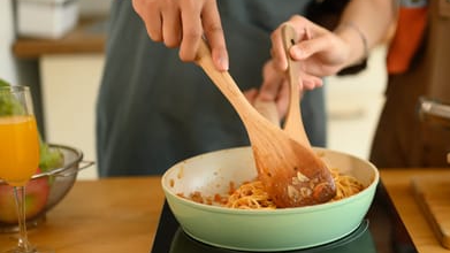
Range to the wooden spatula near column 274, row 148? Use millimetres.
1343
